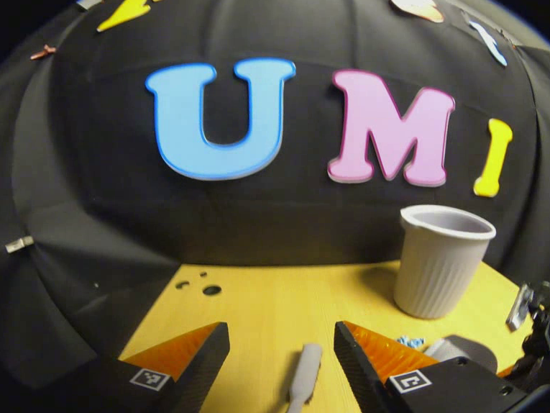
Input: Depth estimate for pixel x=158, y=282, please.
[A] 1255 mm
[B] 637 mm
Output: [B]
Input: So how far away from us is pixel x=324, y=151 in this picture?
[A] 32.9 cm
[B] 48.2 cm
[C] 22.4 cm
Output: [B]
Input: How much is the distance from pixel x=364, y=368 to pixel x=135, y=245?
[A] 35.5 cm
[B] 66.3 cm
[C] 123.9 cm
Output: [B]
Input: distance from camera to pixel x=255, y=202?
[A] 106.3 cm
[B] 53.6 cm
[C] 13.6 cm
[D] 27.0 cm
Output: [B]
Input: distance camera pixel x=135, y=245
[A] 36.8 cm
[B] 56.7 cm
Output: [B]
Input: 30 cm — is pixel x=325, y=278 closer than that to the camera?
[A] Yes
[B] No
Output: [B]
